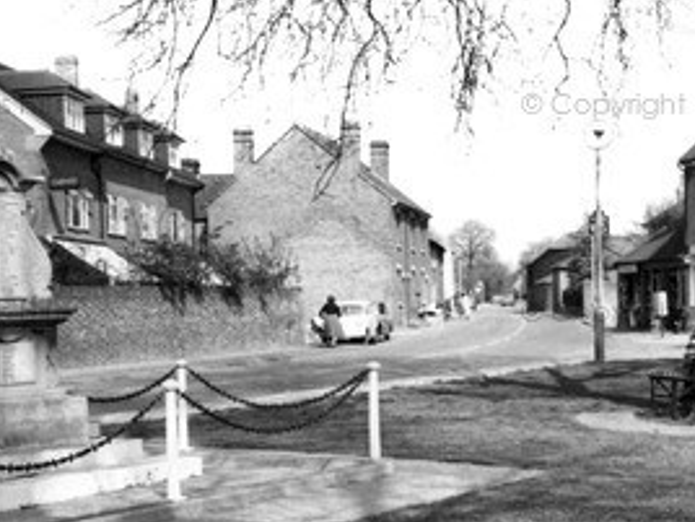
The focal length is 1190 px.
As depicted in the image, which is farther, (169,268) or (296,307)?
(296,307)

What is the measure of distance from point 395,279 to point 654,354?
34.4m

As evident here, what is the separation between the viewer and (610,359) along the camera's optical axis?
3057cm

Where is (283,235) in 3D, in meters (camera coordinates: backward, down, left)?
(-65.30, -1.40, 3.50)

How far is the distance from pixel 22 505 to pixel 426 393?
40.2 ft

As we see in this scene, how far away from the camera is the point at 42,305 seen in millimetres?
10608

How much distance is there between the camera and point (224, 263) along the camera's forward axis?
43197 mm

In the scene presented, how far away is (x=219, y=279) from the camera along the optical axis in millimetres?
43358

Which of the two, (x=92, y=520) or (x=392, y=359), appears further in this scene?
(x=392, y=359)

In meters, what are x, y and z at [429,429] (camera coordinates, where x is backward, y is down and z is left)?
(-15.48, 2.21, -1.07)

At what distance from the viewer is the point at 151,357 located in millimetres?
37236

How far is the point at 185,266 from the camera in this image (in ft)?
131

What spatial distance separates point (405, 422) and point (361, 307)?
3320 cm

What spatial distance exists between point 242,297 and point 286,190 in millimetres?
21527

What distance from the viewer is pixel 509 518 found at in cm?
909

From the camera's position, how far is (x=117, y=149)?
4571 centimetres

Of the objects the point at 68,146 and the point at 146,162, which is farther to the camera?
the point at 146,162

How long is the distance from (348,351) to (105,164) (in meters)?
11.9

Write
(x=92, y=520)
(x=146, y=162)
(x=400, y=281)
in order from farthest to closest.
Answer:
(x=400, y=281), (x=146, y=162), (x=92, y=520)

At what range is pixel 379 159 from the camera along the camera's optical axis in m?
76.8

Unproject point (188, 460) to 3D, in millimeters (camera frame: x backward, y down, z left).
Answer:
(-11251, 1909, 1526)

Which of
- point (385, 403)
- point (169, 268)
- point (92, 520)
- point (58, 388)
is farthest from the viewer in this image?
point (169, 268)

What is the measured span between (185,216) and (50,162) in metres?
16.8
